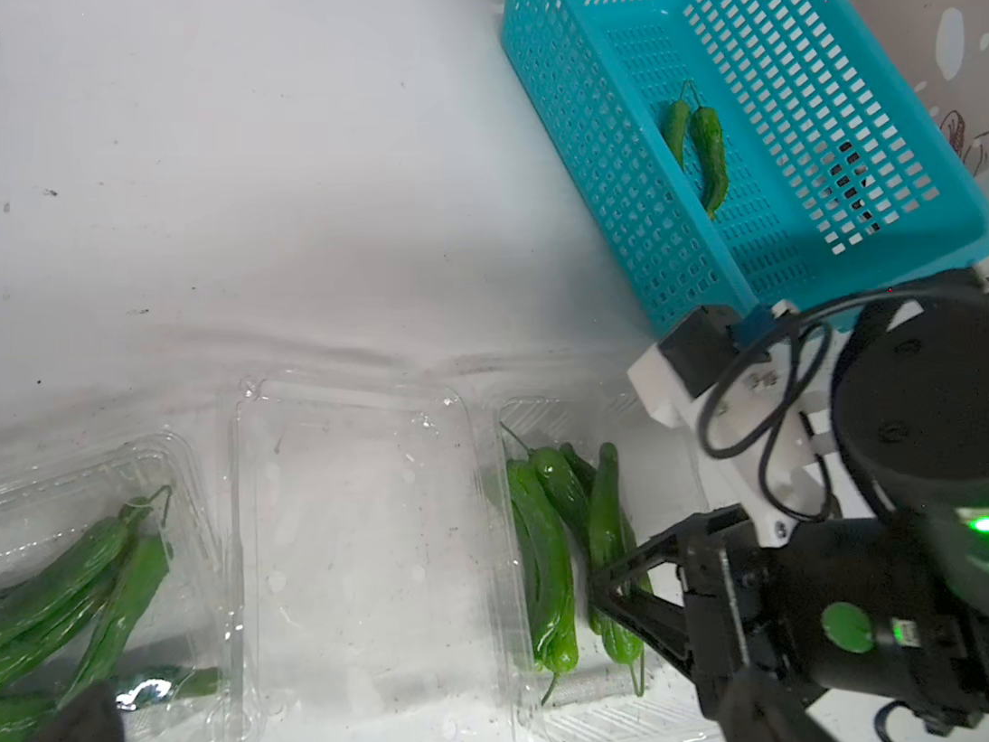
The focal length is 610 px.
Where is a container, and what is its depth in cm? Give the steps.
Location: (375, 576)
Endpoints: (236, 618), (521, 621)
Apparent span = √((521 - 236)² + (621 - 618)²) = 285 px
True span ≈ 15.5 cm
Depth = focal length × true span / apparent span = 610 × 15.5 / 285 = 33.2 cm
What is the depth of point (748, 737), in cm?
8.8
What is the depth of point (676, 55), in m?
0.554
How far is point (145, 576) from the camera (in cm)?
27.9
